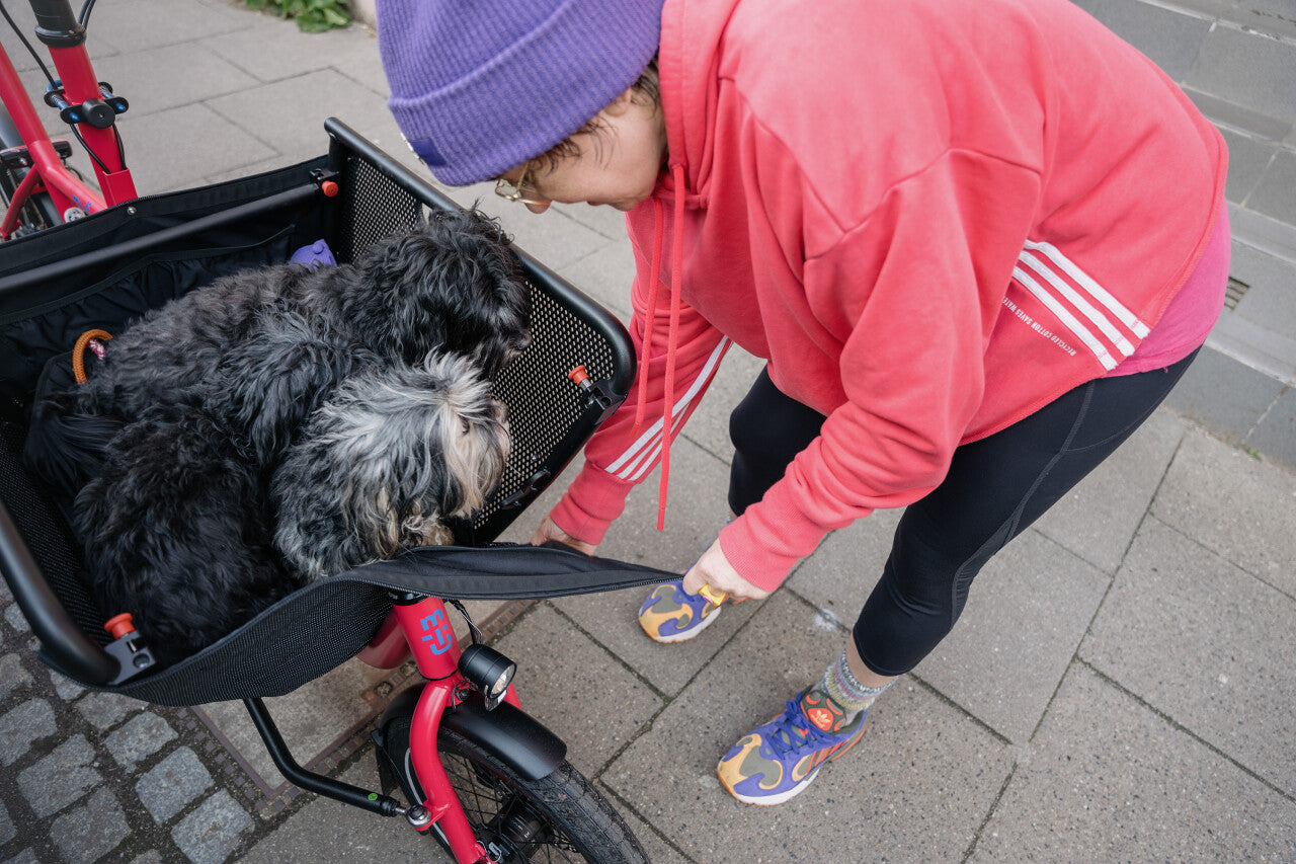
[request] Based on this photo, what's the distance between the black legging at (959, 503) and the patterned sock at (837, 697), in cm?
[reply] about 43 centimetres
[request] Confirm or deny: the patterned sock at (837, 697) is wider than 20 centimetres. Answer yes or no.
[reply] no
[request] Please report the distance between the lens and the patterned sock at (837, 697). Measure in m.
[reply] about 1.36 metres
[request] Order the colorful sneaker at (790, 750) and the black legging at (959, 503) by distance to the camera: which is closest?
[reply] the black legging
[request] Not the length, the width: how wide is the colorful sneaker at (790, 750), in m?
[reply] about 0.11 metres
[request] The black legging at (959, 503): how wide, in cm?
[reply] about 36 centimetres
